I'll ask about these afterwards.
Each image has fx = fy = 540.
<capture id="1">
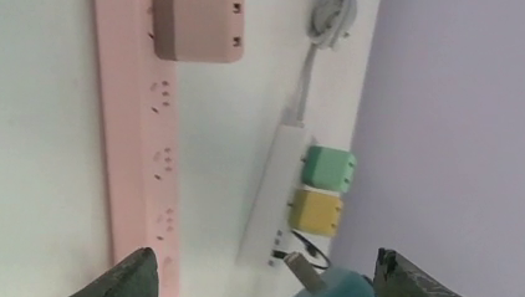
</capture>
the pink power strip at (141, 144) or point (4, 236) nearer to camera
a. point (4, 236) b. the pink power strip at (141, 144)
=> a
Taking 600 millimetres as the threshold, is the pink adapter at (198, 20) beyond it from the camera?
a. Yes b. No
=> b
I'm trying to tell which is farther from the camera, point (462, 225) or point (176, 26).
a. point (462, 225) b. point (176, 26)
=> a
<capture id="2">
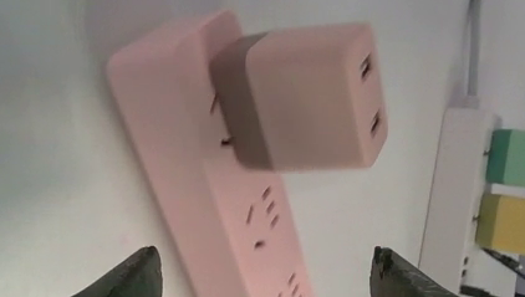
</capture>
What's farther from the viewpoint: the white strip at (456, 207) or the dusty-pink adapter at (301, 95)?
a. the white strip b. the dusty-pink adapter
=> a
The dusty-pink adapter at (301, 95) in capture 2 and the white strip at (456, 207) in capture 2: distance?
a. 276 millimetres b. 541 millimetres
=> a
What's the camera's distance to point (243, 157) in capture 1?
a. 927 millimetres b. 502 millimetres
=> b
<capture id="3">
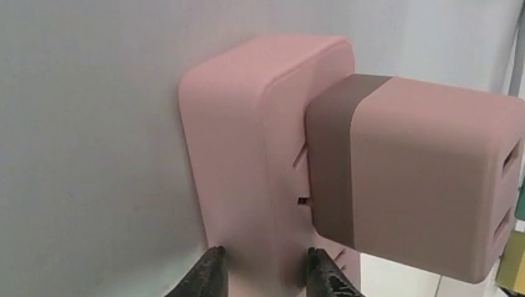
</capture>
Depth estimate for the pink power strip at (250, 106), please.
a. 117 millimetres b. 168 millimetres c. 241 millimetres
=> a
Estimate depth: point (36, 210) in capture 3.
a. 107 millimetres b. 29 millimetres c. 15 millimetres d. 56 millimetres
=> a
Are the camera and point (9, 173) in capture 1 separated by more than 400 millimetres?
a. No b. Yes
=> a
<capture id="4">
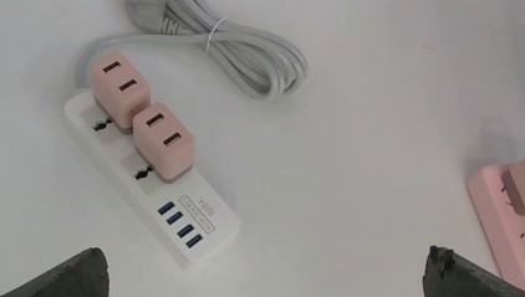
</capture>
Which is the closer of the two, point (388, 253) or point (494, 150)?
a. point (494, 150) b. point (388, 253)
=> b
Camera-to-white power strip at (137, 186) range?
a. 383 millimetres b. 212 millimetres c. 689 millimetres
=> a
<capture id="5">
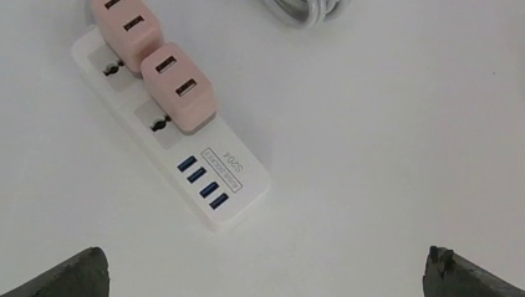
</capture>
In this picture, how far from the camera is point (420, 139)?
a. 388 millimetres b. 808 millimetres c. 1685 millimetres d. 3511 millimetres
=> a
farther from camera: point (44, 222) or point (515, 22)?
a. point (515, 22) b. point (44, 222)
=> a
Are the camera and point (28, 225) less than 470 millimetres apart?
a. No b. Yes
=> b
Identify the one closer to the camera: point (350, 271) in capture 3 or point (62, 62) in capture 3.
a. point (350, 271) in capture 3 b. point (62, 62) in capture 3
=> b
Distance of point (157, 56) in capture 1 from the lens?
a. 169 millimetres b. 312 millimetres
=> b
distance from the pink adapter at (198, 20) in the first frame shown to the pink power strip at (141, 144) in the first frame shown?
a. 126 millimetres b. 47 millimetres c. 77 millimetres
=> c
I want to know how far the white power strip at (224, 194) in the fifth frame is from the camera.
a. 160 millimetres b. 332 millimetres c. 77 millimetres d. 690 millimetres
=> b
